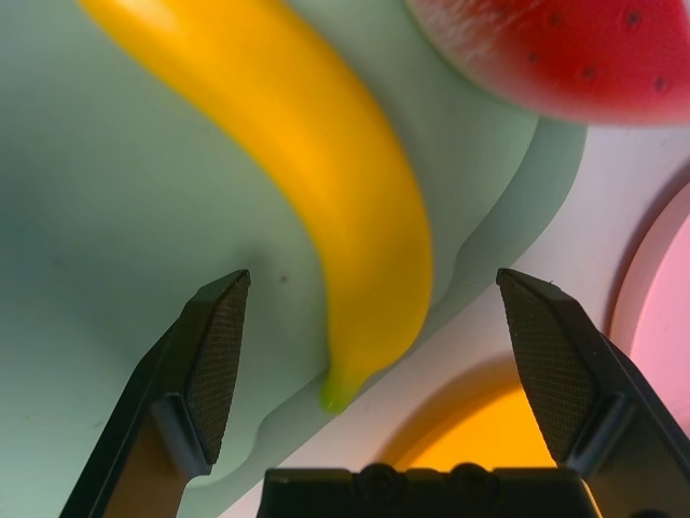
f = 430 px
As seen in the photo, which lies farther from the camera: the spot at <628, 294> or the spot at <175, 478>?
spot at <628, 294>
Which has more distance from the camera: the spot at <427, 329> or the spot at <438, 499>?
spot at <427, 329>
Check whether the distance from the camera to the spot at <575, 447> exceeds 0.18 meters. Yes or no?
No.
